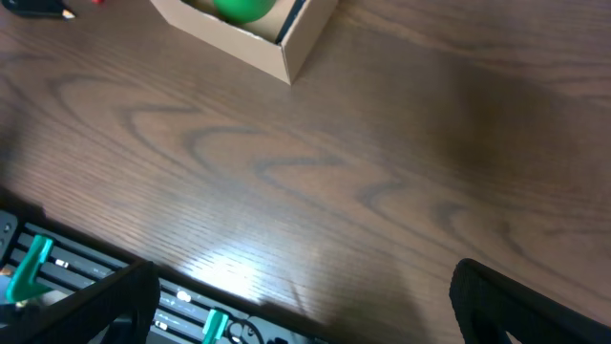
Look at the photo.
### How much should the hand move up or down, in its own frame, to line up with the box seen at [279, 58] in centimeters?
Up: 4.2 centimeters.

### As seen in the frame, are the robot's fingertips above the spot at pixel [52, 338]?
Yes.

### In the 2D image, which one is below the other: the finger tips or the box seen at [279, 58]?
The finger tips.

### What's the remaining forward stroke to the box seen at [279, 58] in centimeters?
28.8 centimeters.

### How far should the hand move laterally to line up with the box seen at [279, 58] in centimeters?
Left: 2.8 centimeters.

